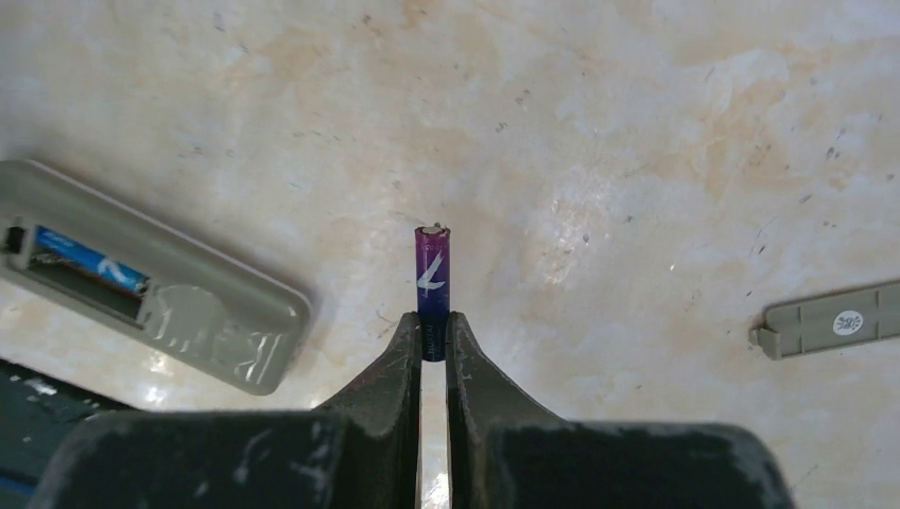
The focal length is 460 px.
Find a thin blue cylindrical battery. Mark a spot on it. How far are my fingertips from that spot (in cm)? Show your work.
Where the fingertips would meet: pixel (437, 321), depth: about 14.9 cm
Thin blue cylindrical battery: pixel (73, 251), depth: about 17.1 cm
Forward = object depth - fingertip depth = 17.1 - 14.9 = 2.2 cm
Right of the fingertips: about -13.8 cm
Down from the fingertips: about -2.3 cm
Distance = sqrt(forward^2 + right^2 + down^2) = sqrt(2.2^2 + (-13.8)^2 + (-2.3)^2) = 14.2 cm
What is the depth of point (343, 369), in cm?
20.4
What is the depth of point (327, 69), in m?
0.167
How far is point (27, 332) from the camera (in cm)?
20.7
